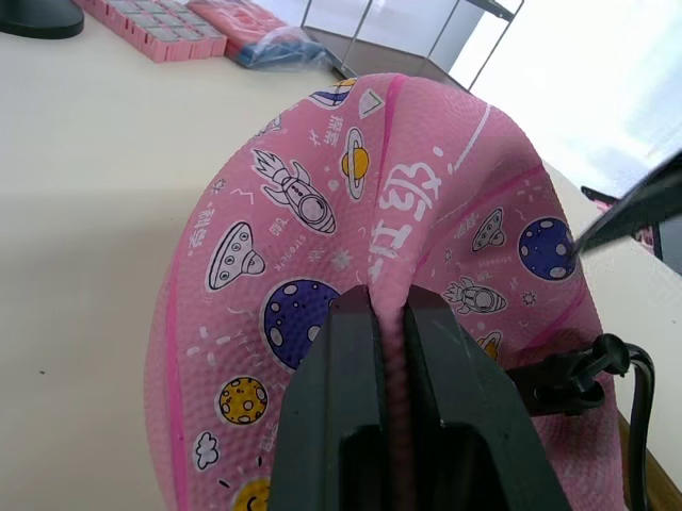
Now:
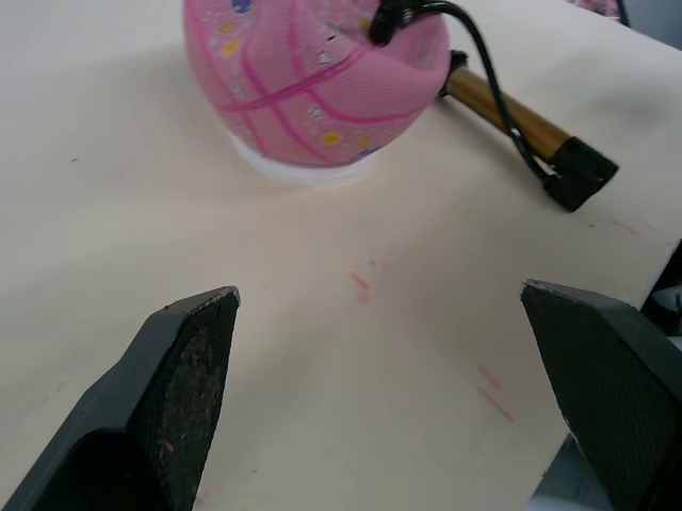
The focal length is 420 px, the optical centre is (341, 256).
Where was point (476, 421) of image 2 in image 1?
out of view
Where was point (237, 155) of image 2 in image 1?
hidden
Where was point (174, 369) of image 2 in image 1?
on the gripper
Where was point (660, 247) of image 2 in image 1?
out of view
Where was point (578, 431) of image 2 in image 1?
on the gripper
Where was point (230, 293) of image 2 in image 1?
on the gripper
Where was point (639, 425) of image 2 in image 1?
on the gripper
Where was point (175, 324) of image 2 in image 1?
on the gripper
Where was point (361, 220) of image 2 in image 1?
out of view
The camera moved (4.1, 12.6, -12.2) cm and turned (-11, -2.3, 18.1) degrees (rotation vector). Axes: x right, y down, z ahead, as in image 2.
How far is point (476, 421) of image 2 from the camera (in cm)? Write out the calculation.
Match in image 1: out of view, so can't triangulate
Depth ≈ 21.2 cm
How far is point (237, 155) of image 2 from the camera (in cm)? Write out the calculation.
Match in image 1: hidden, so can't triangulate
Depth ≈ 31.0 cm
